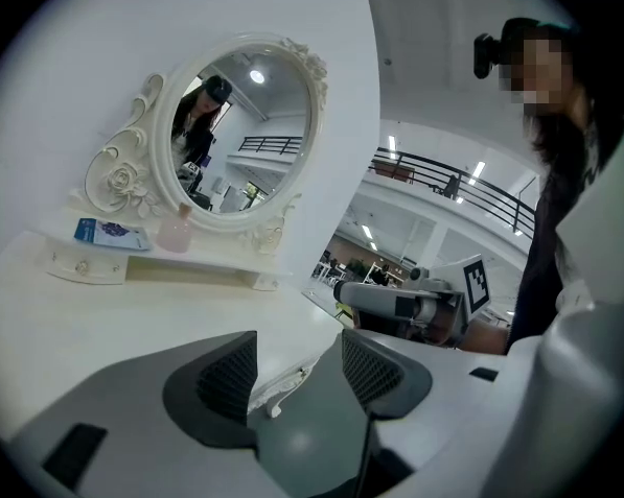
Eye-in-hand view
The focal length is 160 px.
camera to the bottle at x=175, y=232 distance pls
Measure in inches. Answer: 10.8
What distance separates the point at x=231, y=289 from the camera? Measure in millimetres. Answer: 447
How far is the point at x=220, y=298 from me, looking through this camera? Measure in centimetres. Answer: 38.0
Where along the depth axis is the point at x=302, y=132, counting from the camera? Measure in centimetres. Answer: 56.4
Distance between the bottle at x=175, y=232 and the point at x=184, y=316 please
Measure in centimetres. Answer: 18.2
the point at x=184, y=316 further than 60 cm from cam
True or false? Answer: false
